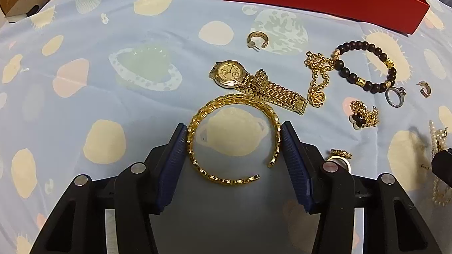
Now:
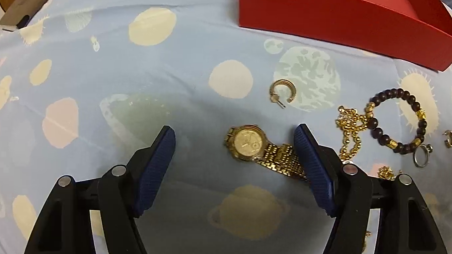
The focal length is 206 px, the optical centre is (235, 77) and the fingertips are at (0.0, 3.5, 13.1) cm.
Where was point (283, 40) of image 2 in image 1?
[259, 6]
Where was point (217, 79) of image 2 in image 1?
[205, 33]
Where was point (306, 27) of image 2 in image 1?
out of view
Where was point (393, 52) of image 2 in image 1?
[359, 16]
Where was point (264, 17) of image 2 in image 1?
out of view
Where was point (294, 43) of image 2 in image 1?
[267, 8]
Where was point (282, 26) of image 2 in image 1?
out of view
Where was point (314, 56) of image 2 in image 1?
[283, 15]
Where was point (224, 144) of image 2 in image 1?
[210, 75]
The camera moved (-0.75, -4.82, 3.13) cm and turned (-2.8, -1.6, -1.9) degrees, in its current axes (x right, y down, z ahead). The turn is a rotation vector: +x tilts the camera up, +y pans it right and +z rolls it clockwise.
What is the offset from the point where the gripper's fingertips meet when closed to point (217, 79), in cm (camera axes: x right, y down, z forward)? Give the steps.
Same point in image 1: (205, 33)
Lens distortion: small
Without the rotation = (205, 33) rotated by (2.8, 1.6, 1.9) degrees = (212, 22)
Disparity in y = 22 − 79 = -57 px
Pixels from centre = 22 − 77 = -55 px
Depth = (focal length × move down − pixels from centre × move ahead) ÷ disparity = (206 × (-4.82) − (-55) × 3.13) ÷ (-57) = (-992.92 − (-172.15)) ÷ (-57) = -820.77 ÷ (-57) = 14.4 cm
Right of the camera = (x − centre x) × depth ÷ focal length = (217 − 235) × 14.4 ÷ 206 = -1.3 cm
Down from the camera = (y − centre y) × depth ÷ focal length = (79 − 77) × 14.4 ÷ 206 = 0.1 cm
From the fingertips = (right, down, depth) − fingertips = (-1.3, 0.1, 14.4) − (0.0, 3.5, 13.1) = (-1.3, -3.4, 1.3) cm
Is that point where the fingertips would close? no
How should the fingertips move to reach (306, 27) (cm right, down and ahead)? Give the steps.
Same point in image 1: out of view, so can't triangulate
Depth by eye ≈ 15.1 cm
Right of the camera ≈ 5.5 cm
Down from the camera ≈ -3.9 cm
From the fingertips = (right, down, depth) − fingertips = (5.5, -3.9, 15.1) − (0.0, 3.5, 13.1) = (5.5, -7.4, 2.0) cm
Is that point where the fingertips would close? no
